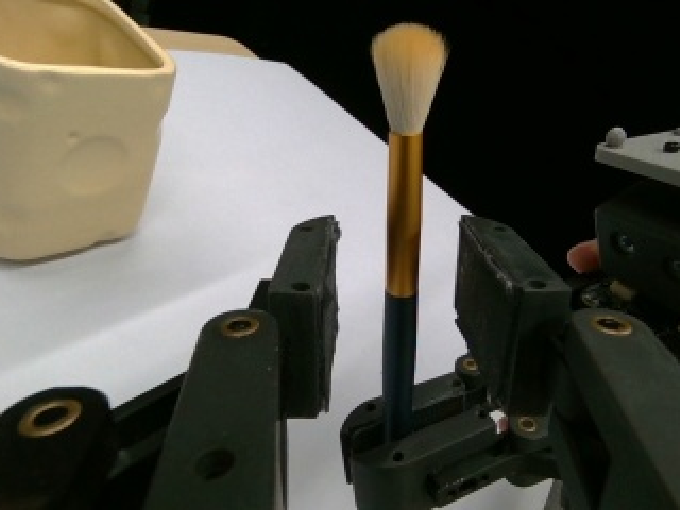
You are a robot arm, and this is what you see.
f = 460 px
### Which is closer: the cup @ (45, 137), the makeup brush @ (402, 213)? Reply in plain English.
Between the cup @ (45, 137) and the makeup brush @ (402, 213), the one that comes first in depth is the makeup brush.

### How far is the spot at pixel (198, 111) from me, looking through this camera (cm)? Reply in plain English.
The scene depth at the spot at pixel (198, 111) is 42.4 cm.

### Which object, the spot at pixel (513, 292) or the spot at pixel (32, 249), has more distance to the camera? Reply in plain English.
When the spot at pixel (513, 292) and the spot at pixel (32, 249) are compared by camera distance, the farther is the spot at pixel (32, 249).

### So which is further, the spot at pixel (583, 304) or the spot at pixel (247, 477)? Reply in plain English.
Of the spot at pixel (583, 304) and the spot at pixel (247, 477), the camera is farther from the spot at pixel (583, 304).

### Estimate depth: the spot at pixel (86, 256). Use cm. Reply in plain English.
The distance between the lens and the spot at pixel (86, 256) is 26.0 cm.

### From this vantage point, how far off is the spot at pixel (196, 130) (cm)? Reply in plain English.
In camera coordinates, the spot at pixel (196, 130) has a depth of 39.9 cm.

